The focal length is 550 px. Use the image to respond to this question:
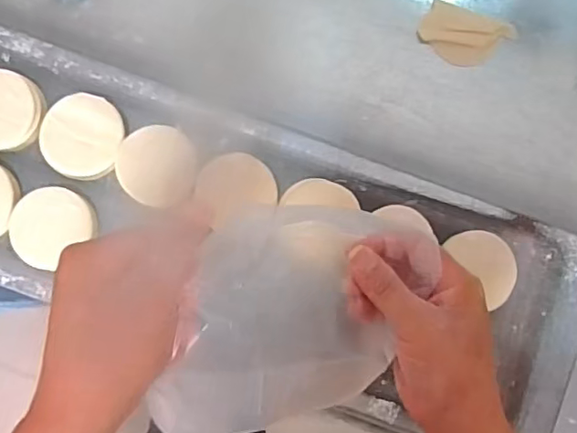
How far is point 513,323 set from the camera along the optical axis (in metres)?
0.59

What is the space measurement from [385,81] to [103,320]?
443mm

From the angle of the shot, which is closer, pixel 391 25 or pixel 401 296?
pixel 401 296

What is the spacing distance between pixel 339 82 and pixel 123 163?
25.8cm

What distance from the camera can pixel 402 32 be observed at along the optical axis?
643 millimetres

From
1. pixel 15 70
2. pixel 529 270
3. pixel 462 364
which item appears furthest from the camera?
pixel 15 70

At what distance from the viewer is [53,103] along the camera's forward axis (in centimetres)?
63.5

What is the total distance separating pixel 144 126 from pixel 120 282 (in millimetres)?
346

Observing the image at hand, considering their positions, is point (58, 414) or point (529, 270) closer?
point (58, 414)

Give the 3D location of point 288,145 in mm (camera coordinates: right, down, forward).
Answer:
(2, -79, 621)

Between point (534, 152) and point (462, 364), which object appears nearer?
point (462, 364)

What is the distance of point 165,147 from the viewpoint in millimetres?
635

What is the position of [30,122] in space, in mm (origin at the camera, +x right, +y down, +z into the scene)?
(-277, -102, 640)

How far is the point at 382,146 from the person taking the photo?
0.64 metres

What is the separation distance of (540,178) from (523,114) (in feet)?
0.26

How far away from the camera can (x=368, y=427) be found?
59.1 cm

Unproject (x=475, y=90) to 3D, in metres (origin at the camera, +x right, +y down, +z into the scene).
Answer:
(0.222, -0.149, 0.631)

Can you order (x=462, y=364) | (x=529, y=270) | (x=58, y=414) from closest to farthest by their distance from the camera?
(x=58, y=414) → (x=462, y=364) → (x=529, y=270)

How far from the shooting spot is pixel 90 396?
12.24 inches

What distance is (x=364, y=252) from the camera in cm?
36.5

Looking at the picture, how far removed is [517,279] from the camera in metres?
0.59

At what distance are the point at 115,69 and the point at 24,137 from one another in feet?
0.41

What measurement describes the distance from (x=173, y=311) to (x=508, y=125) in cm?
46.3
